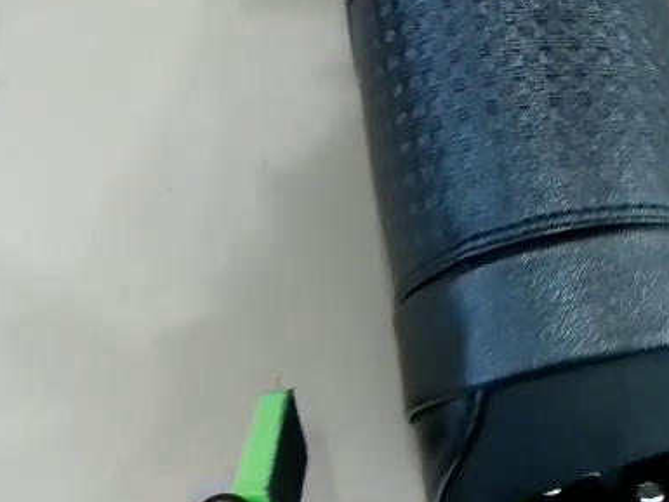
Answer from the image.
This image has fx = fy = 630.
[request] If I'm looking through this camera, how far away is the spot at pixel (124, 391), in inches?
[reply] 7.9 in
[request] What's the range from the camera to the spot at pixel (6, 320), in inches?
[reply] 7.5 in
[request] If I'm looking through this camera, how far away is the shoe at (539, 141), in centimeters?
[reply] 10.4 cm
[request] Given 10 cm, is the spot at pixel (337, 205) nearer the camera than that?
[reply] nope
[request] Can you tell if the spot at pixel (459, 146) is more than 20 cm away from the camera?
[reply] nope
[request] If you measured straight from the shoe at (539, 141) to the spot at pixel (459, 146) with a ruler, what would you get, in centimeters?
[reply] 1.4 cm
